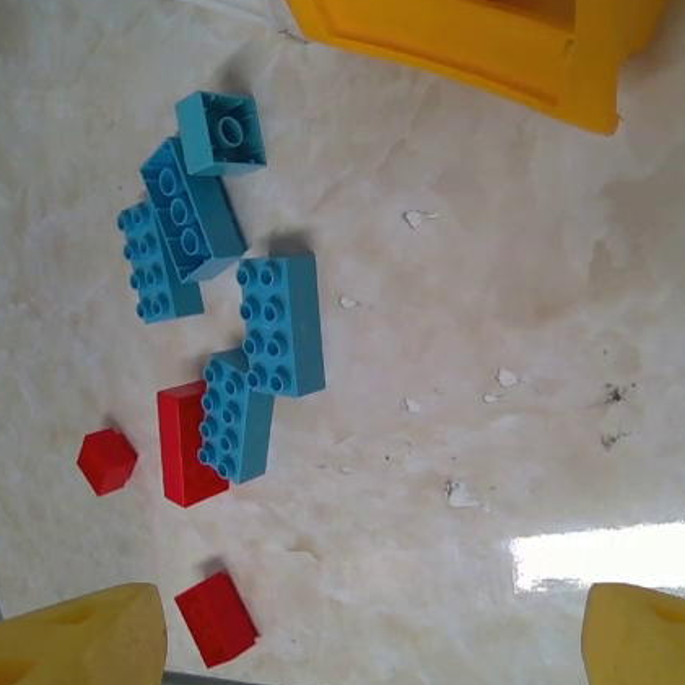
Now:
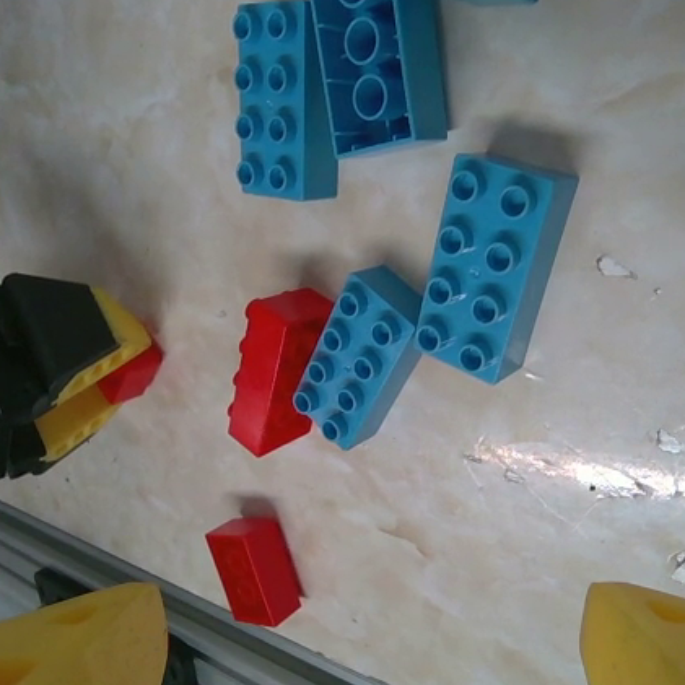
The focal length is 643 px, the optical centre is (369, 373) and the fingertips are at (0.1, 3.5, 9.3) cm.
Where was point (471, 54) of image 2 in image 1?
[246, 203]
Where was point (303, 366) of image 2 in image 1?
[198, 429]
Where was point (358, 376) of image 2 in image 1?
[228, 422]
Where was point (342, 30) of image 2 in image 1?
[168, 209]
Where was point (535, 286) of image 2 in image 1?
[305, 325]
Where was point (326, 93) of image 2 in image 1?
[168, 247]
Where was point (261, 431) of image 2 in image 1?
[182, 486]
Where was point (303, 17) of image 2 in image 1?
[152, 208]
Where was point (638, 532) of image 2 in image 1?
[421, 480]
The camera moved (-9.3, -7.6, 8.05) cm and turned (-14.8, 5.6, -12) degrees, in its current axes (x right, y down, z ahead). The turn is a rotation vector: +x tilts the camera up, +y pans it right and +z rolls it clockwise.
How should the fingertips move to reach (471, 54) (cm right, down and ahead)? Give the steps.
Match in image 1: (246, 203)
Lens distortion: small
Without the rotation = (246, 203) rotated by (14.8, -5.6, 12) degrees = (224, -31)
Parallax in x = 224 - 471 = -247 px
Pixels from centre = 224 - 369 = -145 px
Depth = (focal length · move right - pixels from centre · move ahead) / parallax = (643 · (-9.3) - (-145) · 8.05) / (-247) = (-5979.9 - (-1167.25)) / (-247) = -4812.65 / (-247) = 19.5 cm
Right of the camera = (x - centre x) · depth / focal length = (471 - 369) · 19.5 / 643 = 3.1 cm
Down from the camera = (y - centre y) · depth / focal length = (54 - 373) · 19.5 / 643 = -9.7 cm
Offset = (right, down, depth) - fingertips = (3.1, -9.7, 19.5) - (0.1, 3.5, 9.3) = (3.0, -13.2, 10.2) cm
Between the fingers? no
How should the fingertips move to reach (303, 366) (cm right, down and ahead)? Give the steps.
Match in image 1: (198, 429)
Lens distortion: small
Without the rotation = (198, 429) rotated by (14.8, -5.6, 12) degrees = (134, 216)
Parallax in x = 134 - 303 = -169 px
Pixels from centre = 134 - 369 = -235 px
Depth = (focal length · move right - pixels from centre · move ahead) / parallax = (643 · (-9.3) - (-235) · 8.05) / (-169) = (-5979.9 - (-1891.75)) / (-169) = -4088.15 / (-169) = 24.2 cm
Right of the camera = (x - centre x) · depth / focal length = (303 - 369) · 24.2 / 643 = -2.5 cm
Down from the camera = (y - centre y) · depth / focal length = (366 - 373) · 24.2 / 643 = -0.3 cm
Offset = (right, down, depth) - fingertips = (-2.5, -0.3, 24.2) - (0.1, 3.5, 9.3) = (-2.6, -3.8, 14.9) cm
Between the fingers? no
